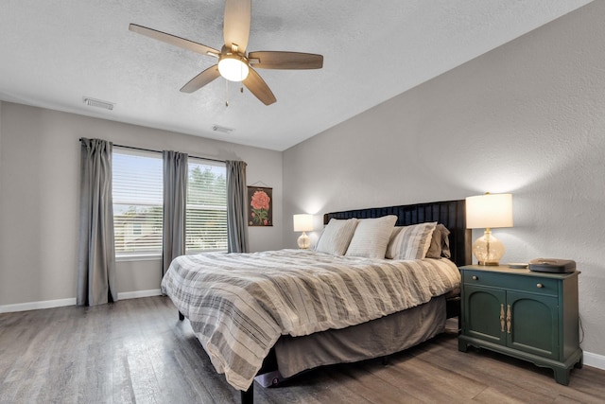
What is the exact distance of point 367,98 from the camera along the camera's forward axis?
12.4 ft

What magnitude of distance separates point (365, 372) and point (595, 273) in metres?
1.85

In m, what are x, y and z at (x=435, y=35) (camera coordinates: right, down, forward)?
(1.16, -1.46, 2.52)

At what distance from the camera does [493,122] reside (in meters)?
2.74

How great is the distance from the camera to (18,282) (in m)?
3.73

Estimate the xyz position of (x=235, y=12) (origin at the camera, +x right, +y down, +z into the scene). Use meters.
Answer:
(-0.44, -1.23, 1.88)

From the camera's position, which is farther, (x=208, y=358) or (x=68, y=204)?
(x=68, y=204)

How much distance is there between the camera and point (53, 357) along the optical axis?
232cm

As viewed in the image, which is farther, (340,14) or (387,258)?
(387,258)

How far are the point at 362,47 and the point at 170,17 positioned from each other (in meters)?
1.65

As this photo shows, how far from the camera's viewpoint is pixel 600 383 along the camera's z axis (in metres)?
1.87

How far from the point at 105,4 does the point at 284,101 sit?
2.08 metres

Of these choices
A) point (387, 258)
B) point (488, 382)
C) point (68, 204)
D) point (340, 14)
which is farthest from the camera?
point (68, 204)

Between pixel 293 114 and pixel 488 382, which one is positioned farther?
pixel 293 114

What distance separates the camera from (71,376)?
6.61ft

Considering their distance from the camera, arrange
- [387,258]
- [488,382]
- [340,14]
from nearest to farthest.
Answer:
[488,382], [340,14], [387,258]

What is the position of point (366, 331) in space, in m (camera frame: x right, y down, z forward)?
(0.47, 0.95, 2.11)

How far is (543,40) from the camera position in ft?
8.00

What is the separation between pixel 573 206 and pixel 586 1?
156 cm

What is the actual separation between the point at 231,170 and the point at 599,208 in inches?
190

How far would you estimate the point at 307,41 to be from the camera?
8.47 ft

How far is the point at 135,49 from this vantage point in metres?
2.68

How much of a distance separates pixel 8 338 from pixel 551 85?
17.6 feet
